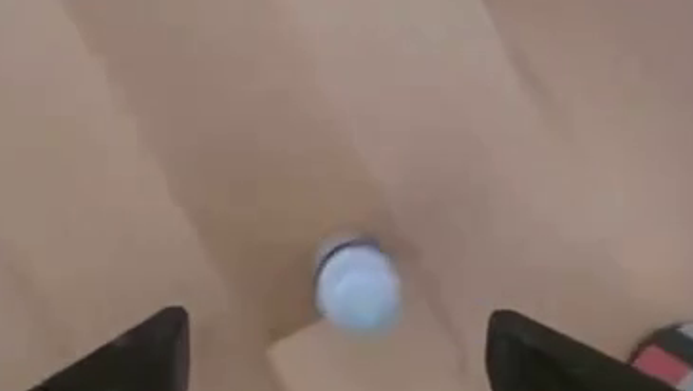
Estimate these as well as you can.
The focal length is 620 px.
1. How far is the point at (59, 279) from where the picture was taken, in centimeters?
I'd estimate 18.2 cm.
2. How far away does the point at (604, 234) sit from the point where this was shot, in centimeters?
Looks like 19.5 cm.
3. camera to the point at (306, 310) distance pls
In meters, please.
Somewhere near 0.190 m.
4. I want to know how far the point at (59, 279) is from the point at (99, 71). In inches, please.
It comes to 2.6 in.
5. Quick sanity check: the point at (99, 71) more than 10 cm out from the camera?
yes
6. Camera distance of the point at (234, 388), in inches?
I'd say 7.5 in.
